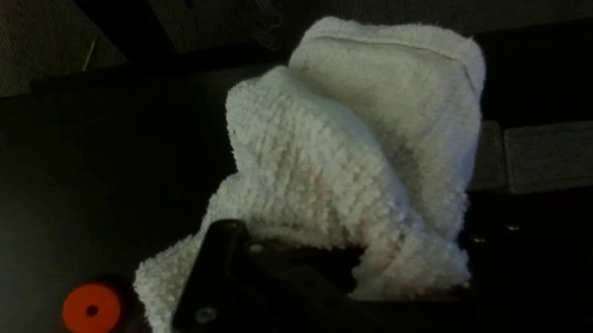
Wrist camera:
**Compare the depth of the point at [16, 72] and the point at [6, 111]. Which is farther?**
The point at [16, 72]

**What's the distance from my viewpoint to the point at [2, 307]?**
9.0 inches

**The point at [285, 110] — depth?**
4.7 inches

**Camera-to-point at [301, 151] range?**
4.7 inches

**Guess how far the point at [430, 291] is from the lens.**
3.9 inches

